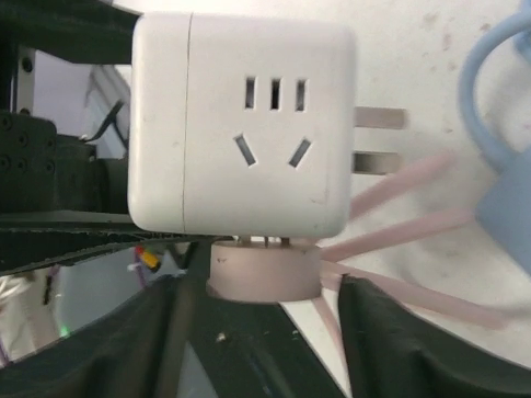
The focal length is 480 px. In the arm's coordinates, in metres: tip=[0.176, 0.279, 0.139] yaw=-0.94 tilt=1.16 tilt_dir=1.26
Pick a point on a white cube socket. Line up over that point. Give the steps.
White cube socket: pixel (245, 80)
Where the gripper would land: (488, 257)
Offset right in the image ≈ 0.024 m, after correcting for the viewing angle (in raw pixels, the point is left of the landing spot)
Offset up in the image ≈ 0.055 m
Image right, in the arm's axes = (cos(yaw), sin(yaw)) = (cos(-0.94), sin(-0.94)) = (0.590, -0.808)
Image up, in the arm's axes = (-sin(yaw), cos(yaw)) = (0.808, 0.590)
Move = offset right * image right + offset up * image up = 0.024 * (0.590, -0.808) + 0.055 * (0.808, 0.590) = (0.059, 0.013) m
Goal = tip + move = (0.176, 0.279) + (0.059, 0.013) = (0.235, 0.292) m
Length of the move = sqrt(0.059^2 + 0.013^2) = 0.060 m
Lined up before moving (within 0.02 m)? 0.060 >= 0.02, so no
